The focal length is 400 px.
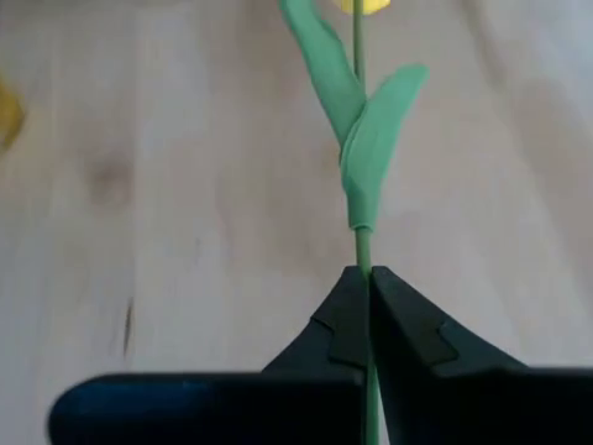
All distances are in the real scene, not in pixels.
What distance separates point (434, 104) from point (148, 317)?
0.198m

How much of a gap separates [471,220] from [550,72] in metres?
0.125

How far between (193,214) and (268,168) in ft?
0.156

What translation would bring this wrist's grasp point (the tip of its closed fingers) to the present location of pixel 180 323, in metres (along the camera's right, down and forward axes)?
(-0.072, 0.030, 0.085)

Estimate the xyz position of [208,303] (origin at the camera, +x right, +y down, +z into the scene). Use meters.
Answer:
(-0.042, 0.039, 0.197)

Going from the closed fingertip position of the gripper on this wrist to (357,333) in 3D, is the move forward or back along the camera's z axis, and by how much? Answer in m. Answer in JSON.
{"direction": "back", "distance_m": 0.041}

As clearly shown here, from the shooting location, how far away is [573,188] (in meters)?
0.216

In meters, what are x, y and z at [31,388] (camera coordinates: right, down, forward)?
(-0.117, 0.074, 0.185)

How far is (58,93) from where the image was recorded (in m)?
0.248

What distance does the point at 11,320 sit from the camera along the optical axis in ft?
0.644

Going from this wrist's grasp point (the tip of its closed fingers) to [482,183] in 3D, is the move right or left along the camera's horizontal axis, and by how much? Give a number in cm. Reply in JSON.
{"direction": "right", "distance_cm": 8.7}

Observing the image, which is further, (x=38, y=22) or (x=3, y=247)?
(x=38, y=22)

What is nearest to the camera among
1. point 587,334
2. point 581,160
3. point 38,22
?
point 587,334

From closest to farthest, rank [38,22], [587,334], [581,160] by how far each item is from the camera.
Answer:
[587,334], [581,160], [38,22]

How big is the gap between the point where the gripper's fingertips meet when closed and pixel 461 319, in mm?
108

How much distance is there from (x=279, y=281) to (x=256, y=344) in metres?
0.032

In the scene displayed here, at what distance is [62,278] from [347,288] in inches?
6.75

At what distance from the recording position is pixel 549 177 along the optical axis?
0.219 m

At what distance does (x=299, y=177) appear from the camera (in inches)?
8.75

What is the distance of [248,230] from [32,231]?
11.1cm

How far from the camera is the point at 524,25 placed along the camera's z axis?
0.263 m

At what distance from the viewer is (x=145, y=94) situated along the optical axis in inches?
9.71

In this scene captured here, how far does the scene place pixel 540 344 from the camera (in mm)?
185

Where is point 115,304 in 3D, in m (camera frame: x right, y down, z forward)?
(-0.087, 0.039, 0.198)

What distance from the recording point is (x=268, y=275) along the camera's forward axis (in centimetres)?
20.2

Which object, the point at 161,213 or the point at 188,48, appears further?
the point at 188,48

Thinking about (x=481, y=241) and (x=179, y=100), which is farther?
(x=179, y=100)
